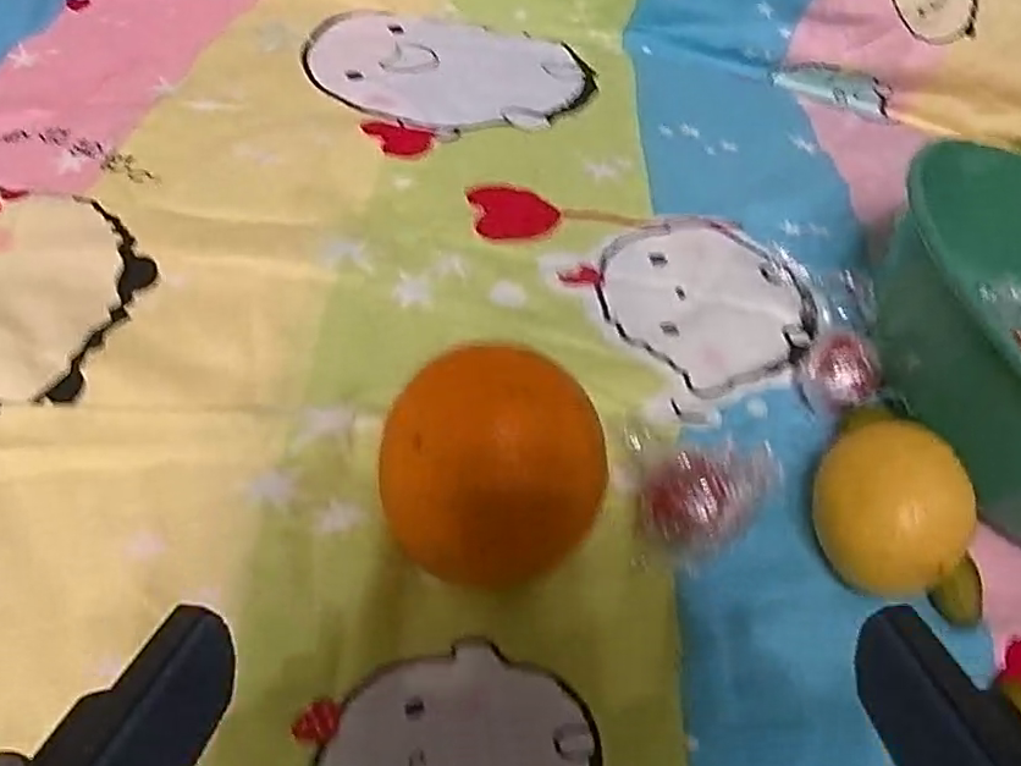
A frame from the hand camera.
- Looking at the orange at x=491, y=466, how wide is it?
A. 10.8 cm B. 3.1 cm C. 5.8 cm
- C.
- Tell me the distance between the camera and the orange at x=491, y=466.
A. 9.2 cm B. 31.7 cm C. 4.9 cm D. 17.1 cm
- D.
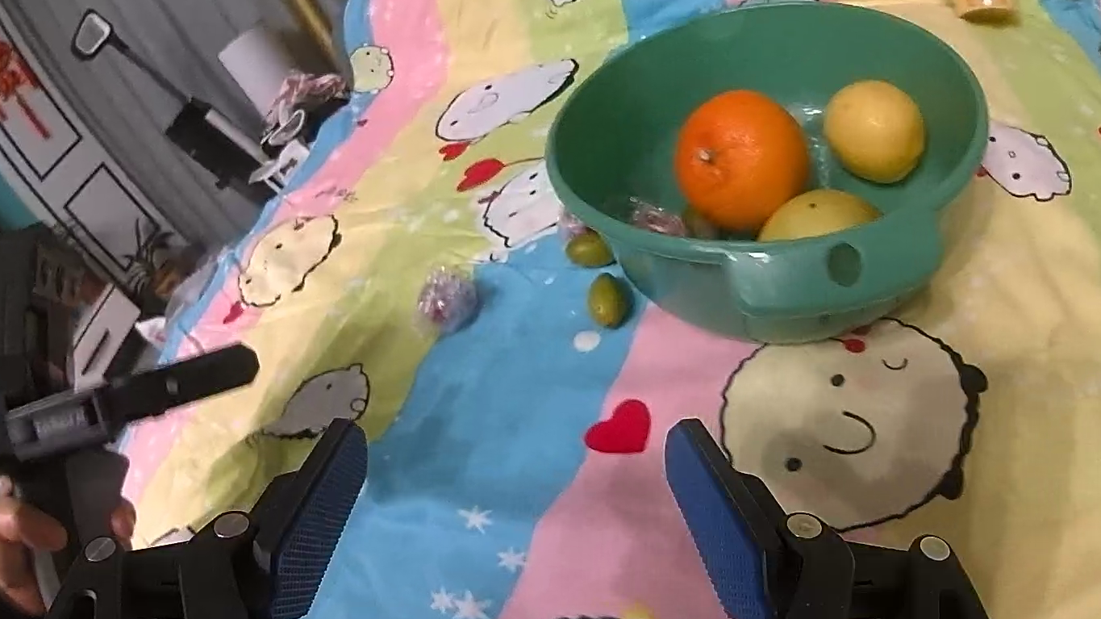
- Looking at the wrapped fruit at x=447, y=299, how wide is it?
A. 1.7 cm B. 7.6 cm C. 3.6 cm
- C.
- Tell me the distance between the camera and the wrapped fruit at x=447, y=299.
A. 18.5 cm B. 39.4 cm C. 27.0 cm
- C.
